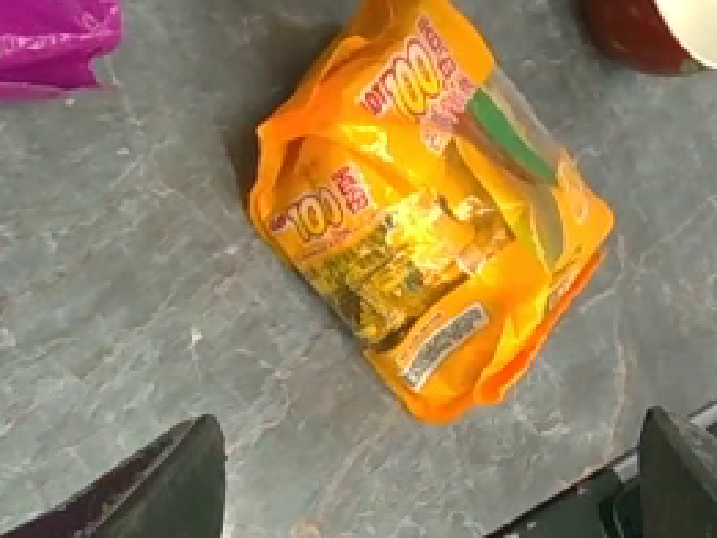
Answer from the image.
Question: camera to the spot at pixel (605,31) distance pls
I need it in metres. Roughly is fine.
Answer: It's 0.65 m away.

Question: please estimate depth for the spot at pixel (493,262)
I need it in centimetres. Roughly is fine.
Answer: Estimated at 44 cm.

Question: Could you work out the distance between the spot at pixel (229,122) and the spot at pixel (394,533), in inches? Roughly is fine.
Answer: Looks like 7 in.

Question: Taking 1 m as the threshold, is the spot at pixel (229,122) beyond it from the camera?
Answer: No.

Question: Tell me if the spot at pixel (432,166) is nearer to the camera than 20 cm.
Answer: No.

